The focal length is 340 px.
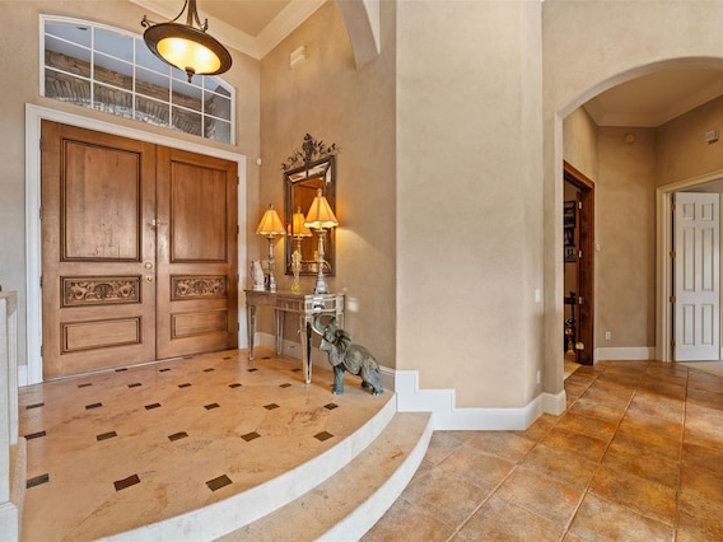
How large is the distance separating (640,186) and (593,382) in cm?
307

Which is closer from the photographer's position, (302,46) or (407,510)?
(407,510)

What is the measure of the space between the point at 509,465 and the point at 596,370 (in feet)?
9.96

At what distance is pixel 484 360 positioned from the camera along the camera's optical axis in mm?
2798

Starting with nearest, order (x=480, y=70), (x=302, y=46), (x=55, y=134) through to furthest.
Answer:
(x=480, y=70) → (x=55, y=134) → (x=302, y=46)

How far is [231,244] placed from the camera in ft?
14.9

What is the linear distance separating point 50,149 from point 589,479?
521cm

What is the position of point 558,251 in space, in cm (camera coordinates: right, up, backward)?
(190, 19, -321)

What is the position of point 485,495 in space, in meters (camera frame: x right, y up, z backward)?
(0.73, -1.32, -1.98)

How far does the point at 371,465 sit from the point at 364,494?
0.29 meters

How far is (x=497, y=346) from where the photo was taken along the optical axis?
278 centimetres

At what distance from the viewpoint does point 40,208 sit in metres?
3.28

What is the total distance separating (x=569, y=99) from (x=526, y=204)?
1.16 m

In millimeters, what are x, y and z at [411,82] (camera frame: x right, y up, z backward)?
(432, 1609, -2878)

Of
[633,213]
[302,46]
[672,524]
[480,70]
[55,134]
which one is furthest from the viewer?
[633,213]

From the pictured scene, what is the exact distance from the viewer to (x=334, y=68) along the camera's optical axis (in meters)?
3.63

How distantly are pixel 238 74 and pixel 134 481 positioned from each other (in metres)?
4.72

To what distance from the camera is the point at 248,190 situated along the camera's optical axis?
4683mm

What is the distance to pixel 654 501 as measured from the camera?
1.93 metres

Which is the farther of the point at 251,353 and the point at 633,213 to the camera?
the point at 633,213

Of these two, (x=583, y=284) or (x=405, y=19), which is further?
(x=583, y=284)

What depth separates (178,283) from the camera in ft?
13.6

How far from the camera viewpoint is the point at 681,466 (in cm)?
227
